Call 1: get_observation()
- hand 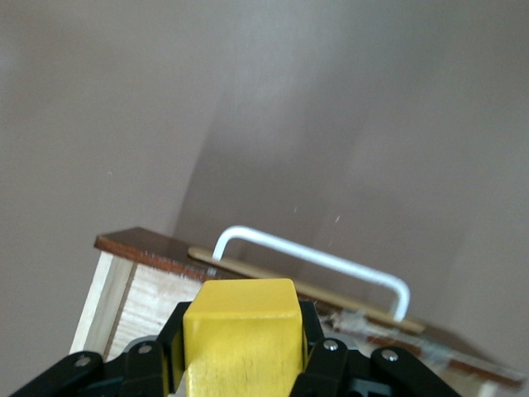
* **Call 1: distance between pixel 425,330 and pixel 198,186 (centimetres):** 28
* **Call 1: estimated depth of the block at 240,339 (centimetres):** 12
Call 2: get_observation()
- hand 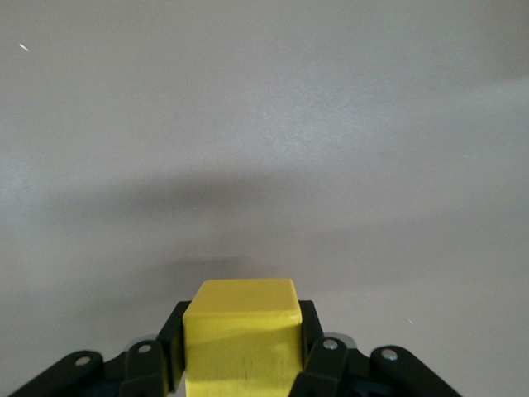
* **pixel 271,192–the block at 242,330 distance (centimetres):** 13
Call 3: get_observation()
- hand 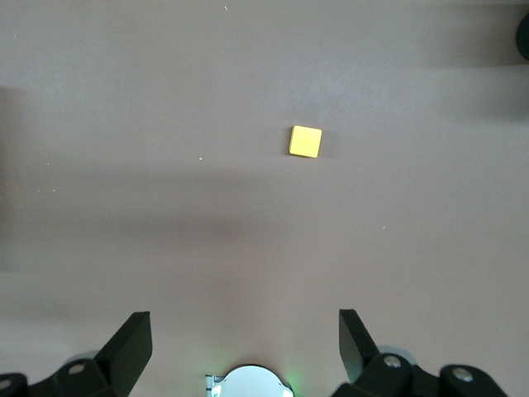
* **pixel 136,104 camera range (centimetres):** 61
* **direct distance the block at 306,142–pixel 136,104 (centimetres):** 33
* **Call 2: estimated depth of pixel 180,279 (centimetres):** 25
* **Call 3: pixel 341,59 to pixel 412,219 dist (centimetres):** 34
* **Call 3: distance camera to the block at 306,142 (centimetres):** 57
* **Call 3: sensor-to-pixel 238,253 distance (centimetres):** 66
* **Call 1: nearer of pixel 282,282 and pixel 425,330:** pixel 282,282
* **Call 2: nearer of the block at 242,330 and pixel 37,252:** block at 242,330
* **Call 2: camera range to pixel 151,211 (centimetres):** 24
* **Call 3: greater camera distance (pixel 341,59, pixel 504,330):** pixel 504,330
